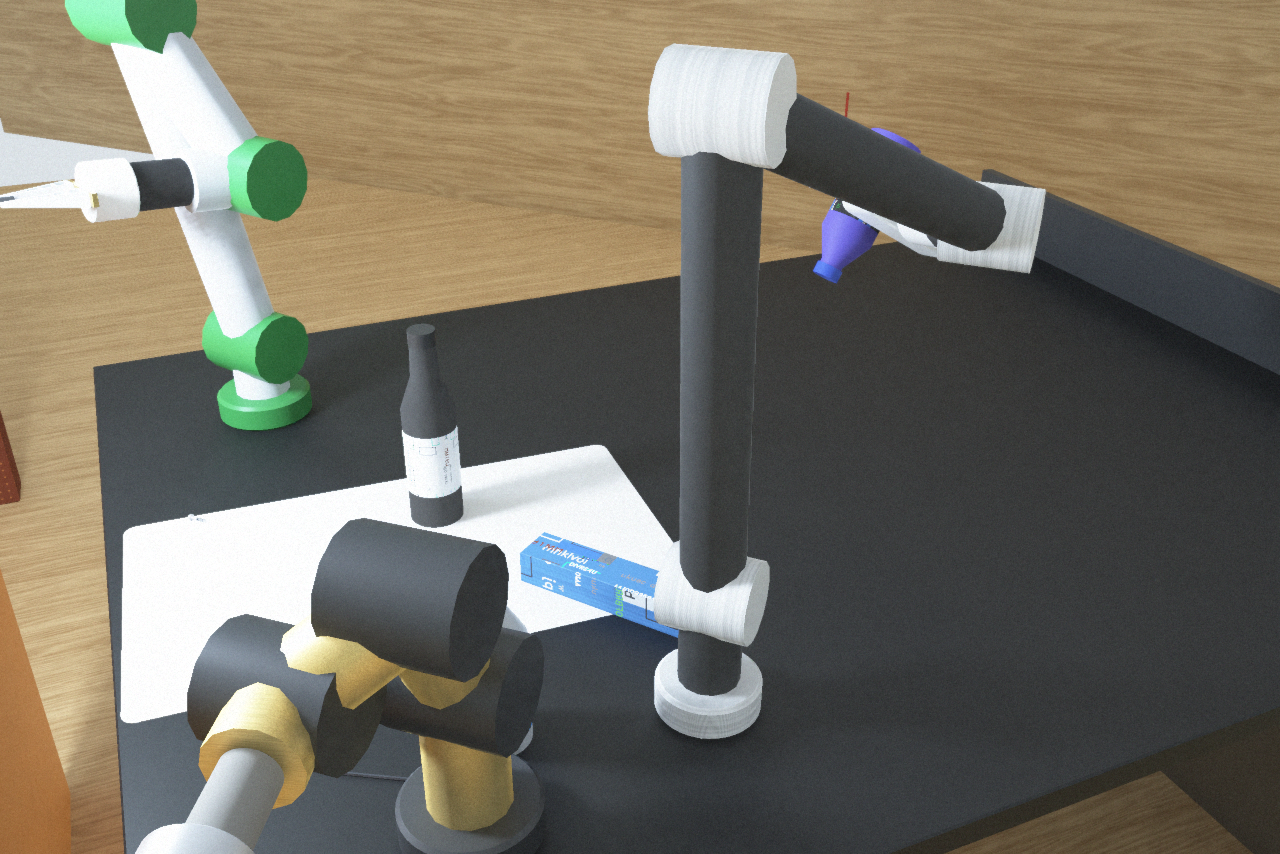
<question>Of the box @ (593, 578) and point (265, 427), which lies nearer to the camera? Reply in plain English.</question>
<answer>The box @ (593, 578) is closest.</answer>
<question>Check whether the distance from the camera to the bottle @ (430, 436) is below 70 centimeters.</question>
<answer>nope</answer>
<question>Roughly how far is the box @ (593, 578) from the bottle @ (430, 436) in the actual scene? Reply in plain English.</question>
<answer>Close to 24.5 centimeters.</answer>
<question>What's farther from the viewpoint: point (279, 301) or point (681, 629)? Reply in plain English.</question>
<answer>Looks like point (279, 301).</answer>
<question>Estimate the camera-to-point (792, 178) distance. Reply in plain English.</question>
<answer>Approximately 84.8 centimeters.</answer>
